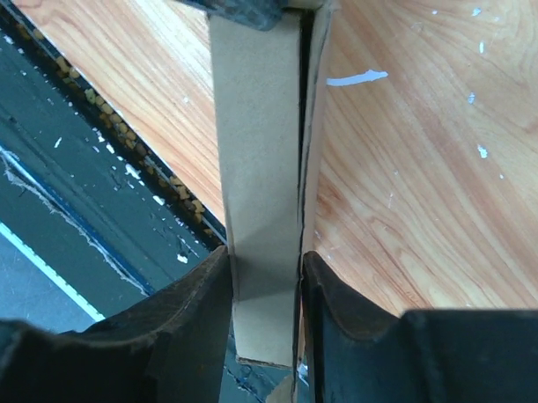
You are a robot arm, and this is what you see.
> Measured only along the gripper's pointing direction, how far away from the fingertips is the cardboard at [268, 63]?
About 13 mm
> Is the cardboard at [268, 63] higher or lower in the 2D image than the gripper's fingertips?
Higher
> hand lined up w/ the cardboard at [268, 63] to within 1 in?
No
